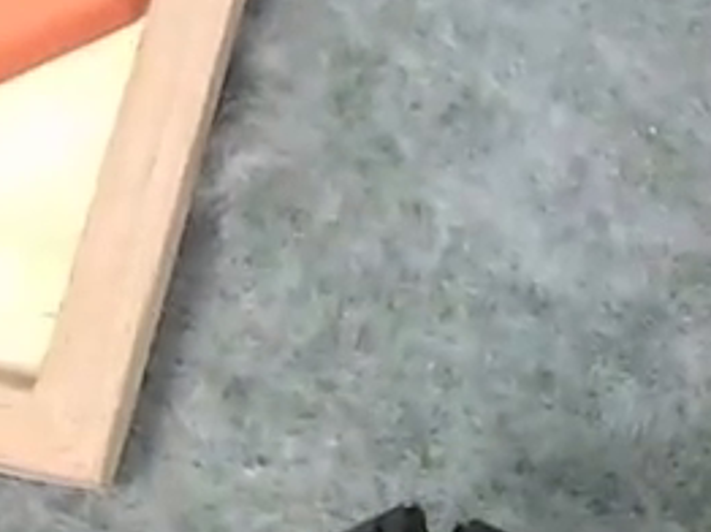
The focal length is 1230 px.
From where the picture was taken, the tray at (147, 237) is about 162 millimetres away.
Along the camera's viewing axis, the point at (85, 156) is 166 millimetres out.
The camera's distance to the point at (120, 118) comes out to 167 millimetres.
Seen from the camera, the point at (28, 31) lies at a depth of 170 millimetres.
The point at (503, 80) is at a depth of 177 millimetres.
Along the camera's viewing axis, the point at (641, 31) is 180 millimetres out.
From the point at (503, 80) to the tray at (147, 237) it is 55 millimetres.
